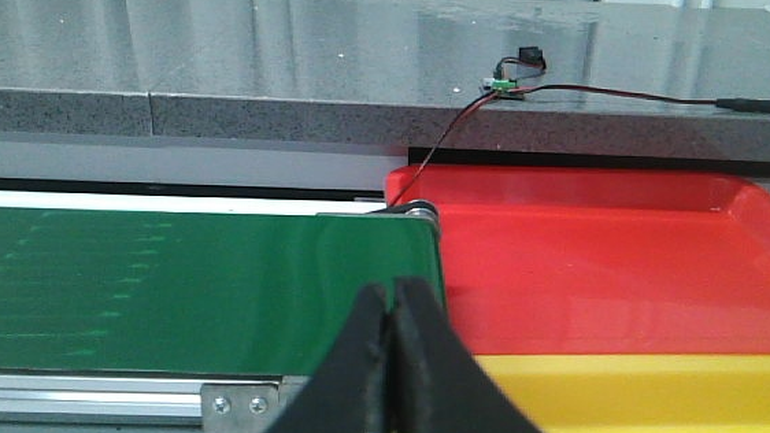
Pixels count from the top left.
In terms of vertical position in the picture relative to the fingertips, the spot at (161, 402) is further down.
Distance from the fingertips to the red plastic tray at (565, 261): 430 millimeters.
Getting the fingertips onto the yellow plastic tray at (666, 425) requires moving 143 millimeters right, 191 millimeters down and 189 millimeters forward.
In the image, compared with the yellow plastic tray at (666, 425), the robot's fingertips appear higher.
